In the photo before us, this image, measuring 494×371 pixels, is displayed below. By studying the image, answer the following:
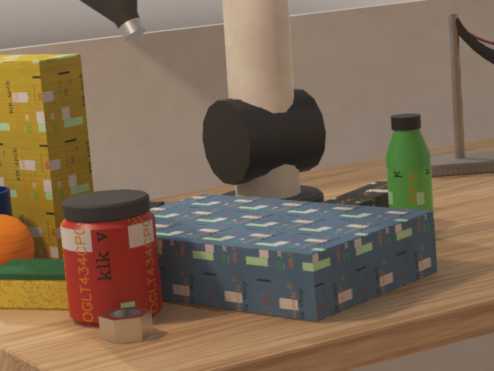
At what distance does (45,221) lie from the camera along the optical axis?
1.584 metres

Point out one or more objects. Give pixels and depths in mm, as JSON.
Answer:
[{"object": "nut", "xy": [126, 325], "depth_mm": 1241}, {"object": "box", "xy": [289, 253], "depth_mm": 1263}]

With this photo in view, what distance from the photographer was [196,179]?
2132mm

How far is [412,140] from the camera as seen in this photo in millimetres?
1508

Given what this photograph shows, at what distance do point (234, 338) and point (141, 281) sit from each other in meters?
0.110

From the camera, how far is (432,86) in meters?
2.331

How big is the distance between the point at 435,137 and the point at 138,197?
1.116m

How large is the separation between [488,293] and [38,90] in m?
0.525

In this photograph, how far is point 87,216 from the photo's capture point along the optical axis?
4.202 feet

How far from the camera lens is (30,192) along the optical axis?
62.56 inches

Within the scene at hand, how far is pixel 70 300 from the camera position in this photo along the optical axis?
1.311 meters

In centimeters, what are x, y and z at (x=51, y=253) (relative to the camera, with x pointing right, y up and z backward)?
(-20.6, -7.1, -158.7)

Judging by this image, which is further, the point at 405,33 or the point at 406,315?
the point at 405,33

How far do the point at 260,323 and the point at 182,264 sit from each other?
0.111 metres

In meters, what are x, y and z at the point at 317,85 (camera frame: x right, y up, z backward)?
(0.104, 0.147, -2.221)

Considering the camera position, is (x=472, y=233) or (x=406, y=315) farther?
(x=472, y=233)

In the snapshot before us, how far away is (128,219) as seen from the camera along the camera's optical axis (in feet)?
4.223

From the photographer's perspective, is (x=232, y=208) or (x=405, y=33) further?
(x=405, y=33)
